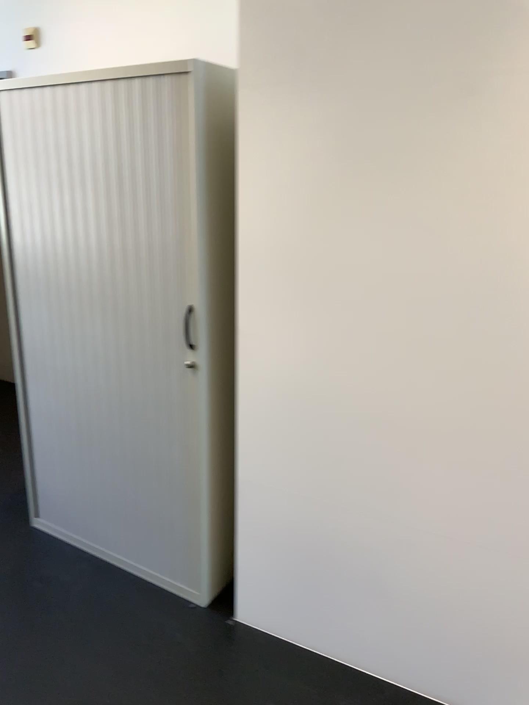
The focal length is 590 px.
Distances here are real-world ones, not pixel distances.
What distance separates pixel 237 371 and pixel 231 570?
0.89m

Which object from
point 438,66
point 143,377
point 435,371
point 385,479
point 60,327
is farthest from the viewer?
point 60,327

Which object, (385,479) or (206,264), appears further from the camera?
(206,264)

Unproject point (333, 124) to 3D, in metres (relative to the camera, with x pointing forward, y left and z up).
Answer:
(1.58, -0.19, 0.59)

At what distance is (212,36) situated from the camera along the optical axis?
2238 millimetres

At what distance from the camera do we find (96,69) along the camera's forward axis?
1906mm

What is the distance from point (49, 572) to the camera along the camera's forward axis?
7.81 feet

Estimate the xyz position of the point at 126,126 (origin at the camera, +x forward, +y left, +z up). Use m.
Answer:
(1.91, 0.44, 0.71)

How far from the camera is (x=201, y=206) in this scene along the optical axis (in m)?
1.85

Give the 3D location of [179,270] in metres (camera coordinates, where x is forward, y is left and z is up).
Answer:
(1.92, 0.28, 0.24)

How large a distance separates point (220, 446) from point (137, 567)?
0.66 m

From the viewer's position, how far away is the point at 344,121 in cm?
156

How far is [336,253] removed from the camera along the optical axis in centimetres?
166

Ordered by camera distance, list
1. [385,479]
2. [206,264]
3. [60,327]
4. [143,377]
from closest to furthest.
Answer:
[385,479], [206,264], [143,377], [60,327]

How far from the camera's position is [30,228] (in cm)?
229

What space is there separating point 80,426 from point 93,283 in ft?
2.04

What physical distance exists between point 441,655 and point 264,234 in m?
1.39

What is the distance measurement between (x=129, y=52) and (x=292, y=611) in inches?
88.1

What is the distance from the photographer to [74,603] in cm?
221

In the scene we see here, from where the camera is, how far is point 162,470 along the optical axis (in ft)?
7.19

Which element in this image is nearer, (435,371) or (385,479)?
(435,371)

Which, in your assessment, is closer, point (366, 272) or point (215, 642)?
point (366, 272)

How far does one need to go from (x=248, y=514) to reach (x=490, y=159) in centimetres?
134
